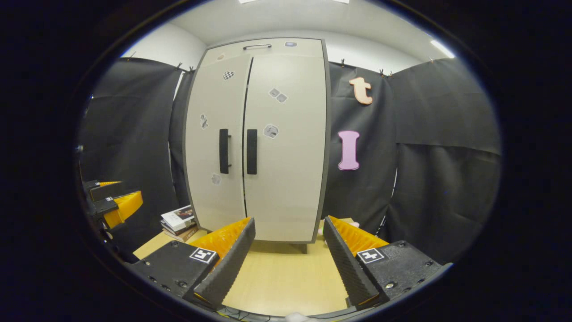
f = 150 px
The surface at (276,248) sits 22.6 inches from the camera.
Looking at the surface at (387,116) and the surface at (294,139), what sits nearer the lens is the surface at (294,139).
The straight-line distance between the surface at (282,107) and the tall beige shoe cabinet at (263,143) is 5.1 inches.
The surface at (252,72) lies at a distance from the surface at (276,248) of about 31.9 inches.
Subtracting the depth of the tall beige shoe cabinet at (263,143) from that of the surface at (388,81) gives 13.5 inches.
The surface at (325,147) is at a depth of 16.7 inches.
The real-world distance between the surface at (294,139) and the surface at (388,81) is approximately 44.3 inches.
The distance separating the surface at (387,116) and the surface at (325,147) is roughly 33.5 inches.
